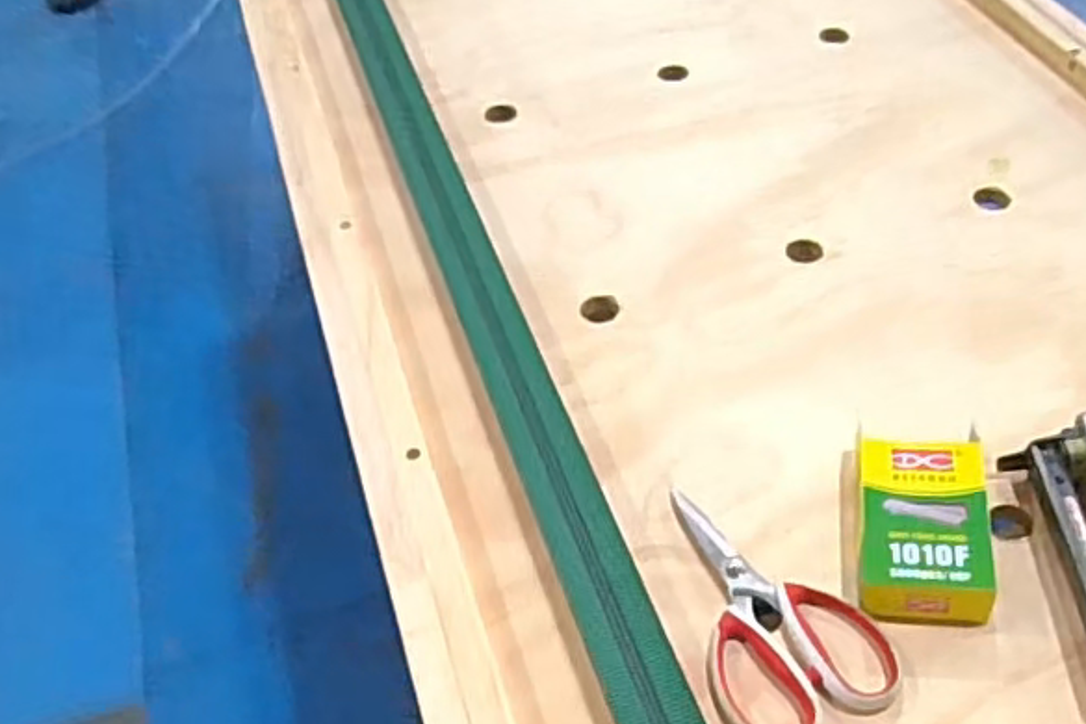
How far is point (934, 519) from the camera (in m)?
0.614
